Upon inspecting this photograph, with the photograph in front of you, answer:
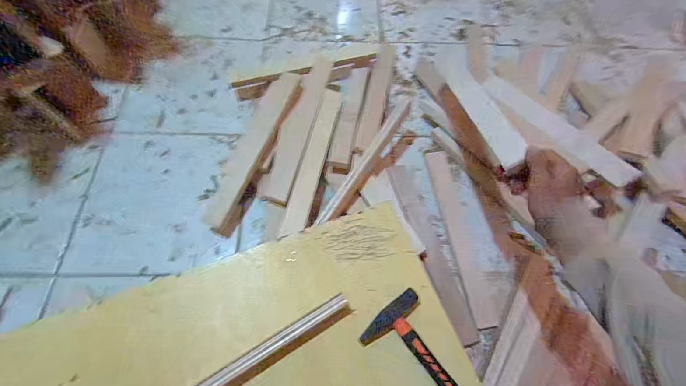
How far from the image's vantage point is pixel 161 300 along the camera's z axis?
41.8 centimetres

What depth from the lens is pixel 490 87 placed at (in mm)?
706

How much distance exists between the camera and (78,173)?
0.635m

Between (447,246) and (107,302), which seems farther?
(447,246)

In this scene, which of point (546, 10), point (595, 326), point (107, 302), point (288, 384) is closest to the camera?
point (288, 384)

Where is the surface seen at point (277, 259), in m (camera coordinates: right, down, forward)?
(-0.091, 0.093, 0.447)

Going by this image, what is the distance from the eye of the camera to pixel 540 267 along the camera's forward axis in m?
0.553

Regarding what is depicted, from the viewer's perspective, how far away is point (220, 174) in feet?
2.049

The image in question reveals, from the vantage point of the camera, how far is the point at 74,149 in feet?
2.188

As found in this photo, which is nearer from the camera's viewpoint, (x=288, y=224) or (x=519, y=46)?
(x=288, y=224)

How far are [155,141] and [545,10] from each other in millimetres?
1059

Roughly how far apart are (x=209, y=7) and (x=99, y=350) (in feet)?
2.782

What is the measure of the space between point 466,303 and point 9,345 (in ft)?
2.085

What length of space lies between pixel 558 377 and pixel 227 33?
1.002 metres

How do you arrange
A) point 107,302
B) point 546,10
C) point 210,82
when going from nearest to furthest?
point 107,302 < point 210,82 < point 546,10

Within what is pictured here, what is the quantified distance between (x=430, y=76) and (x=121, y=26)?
2.396 ft

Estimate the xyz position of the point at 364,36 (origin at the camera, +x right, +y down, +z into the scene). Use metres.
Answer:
(0.057, -0.418, 0.852)

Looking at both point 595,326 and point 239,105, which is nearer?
point 595,326

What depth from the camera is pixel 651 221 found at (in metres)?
0.570

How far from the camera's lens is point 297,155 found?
627 millimetres

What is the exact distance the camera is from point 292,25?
86.0 centimetres

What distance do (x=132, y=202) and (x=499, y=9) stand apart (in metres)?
1.032

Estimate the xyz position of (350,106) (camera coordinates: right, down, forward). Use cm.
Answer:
(1.7, -18.7, 69.0)
